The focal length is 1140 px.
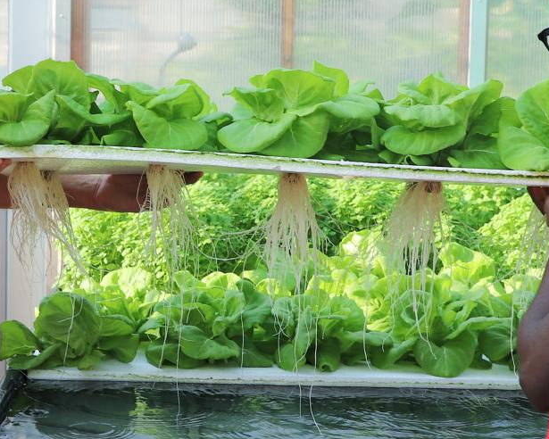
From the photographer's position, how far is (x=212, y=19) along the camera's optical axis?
161 inches

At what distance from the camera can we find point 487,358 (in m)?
2.37

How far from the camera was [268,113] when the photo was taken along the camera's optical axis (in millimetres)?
1834

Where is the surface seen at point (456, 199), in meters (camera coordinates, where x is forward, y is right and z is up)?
(3.88, 0.60, 0.07)

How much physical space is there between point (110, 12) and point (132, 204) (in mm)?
2159

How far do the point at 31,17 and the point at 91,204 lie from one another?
7.53 ft

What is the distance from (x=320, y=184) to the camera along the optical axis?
3981 millimetres

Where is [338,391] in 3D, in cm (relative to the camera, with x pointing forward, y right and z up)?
(222, 12, -33)

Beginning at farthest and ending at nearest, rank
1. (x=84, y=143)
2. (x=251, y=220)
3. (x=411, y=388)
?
(x=251, y=220) > (x=411, y=388) > (x=84, y=143)

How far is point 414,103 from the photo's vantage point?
1.92m

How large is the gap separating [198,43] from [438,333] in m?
2.05

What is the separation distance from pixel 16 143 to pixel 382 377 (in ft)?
3.03

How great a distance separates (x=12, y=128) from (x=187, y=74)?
2.47 meters

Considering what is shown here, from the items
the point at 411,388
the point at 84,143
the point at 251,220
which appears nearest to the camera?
the point at 84,143

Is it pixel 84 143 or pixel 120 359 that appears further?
pixel 120 359

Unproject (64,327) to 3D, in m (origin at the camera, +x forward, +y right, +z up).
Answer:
(2.21, -0.41, -0.21)

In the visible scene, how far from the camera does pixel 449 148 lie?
182cm

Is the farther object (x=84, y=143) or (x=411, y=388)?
(x=411, y=388)

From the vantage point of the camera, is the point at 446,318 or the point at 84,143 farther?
the point at 446,318

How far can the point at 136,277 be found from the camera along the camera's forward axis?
106 inches

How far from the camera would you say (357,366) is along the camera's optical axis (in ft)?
7.62

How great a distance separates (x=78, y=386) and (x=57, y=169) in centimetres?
50

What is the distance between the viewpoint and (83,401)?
2.06 meters
